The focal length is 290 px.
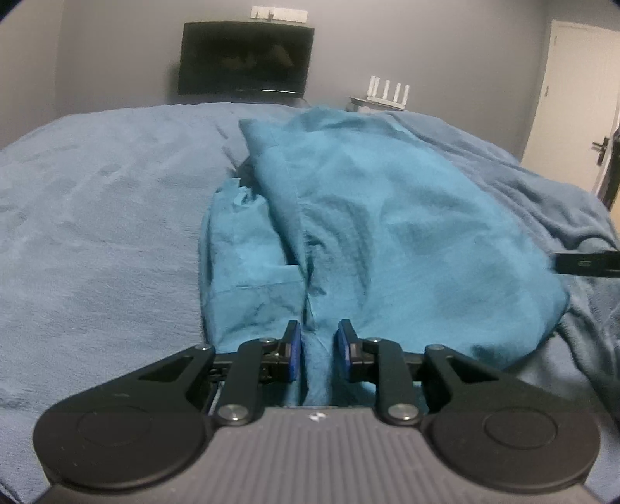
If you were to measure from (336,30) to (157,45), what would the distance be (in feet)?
3.427

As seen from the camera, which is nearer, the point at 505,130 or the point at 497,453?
the point at 497,453

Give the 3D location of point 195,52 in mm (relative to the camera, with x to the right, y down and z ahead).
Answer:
(-603, -1049, 1100)

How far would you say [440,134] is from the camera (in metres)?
0.729

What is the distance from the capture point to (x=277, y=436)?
2.07 inches

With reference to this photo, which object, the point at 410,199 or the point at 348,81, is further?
the point at 348,81

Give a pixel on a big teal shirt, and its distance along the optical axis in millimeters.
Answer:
[388, 240], 187 millimeters

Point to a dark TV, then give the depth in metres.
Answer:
[246,58], 1.176 metres

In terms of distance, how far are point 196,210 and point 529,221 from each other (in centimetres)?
44.4

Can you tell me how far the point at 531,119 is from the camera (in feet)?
5.695

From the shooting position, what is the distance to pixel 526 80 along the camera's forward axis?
1.519m

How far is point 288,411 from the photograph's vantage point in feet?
0.200

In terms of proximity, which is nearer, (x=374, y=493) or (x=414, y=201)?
(x=374, y=493)

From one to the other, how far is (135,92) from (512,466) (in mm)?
1986

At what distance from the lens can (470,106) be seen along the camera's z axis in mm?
1634

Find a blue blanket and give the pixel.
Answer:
(97, 233)

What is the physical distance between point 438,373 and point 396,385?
16 mm

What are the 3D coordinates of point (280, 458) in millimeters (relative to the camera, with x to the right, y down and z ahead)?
(-6, 39, 46)

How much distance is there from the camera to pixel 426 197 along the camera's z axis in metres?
0.218

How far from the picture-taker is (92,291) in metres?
0.160
